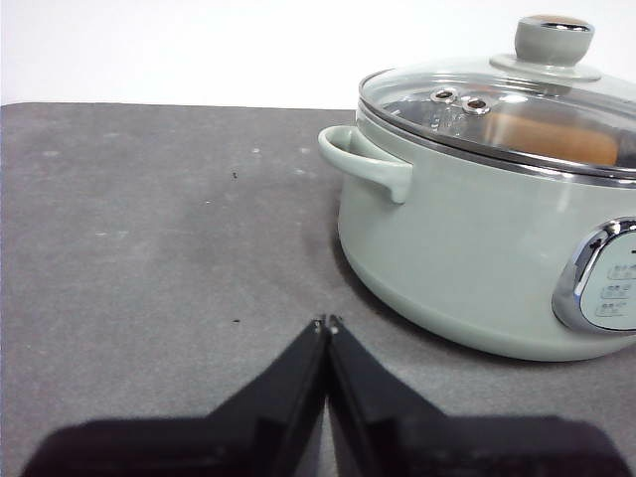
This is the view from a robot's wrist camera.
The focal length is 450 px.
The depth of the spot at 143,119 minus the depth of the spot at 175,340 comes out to 360mm.
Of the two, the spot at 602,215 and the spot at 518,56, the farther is the spot at 518,56.
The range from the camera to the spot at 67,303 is 310mm.
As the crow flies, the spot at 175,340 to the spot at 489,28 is 734mm.
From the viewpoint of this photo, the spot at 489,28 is 763mm away.
